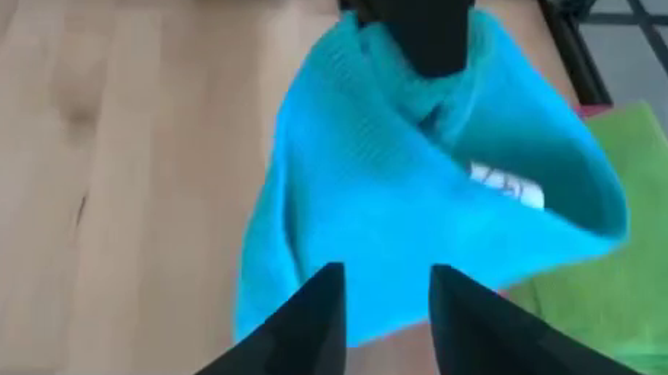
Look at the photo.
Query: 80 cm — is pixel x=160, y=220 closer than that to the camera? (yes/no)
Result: Yes
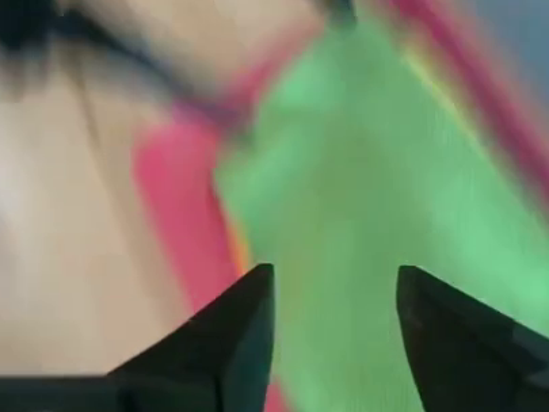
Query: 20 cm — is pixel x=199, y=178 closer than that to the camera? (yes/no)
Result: No
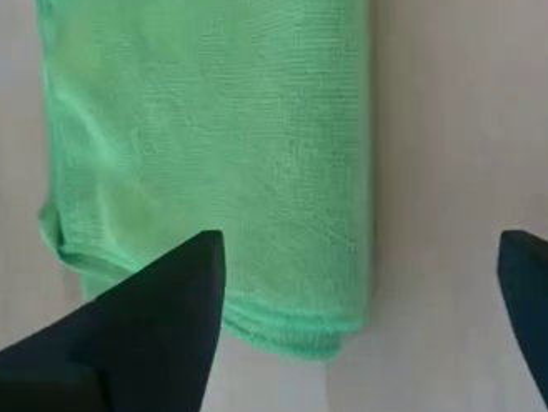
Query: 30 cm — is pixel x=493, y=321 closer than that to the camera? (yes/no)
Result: Yes
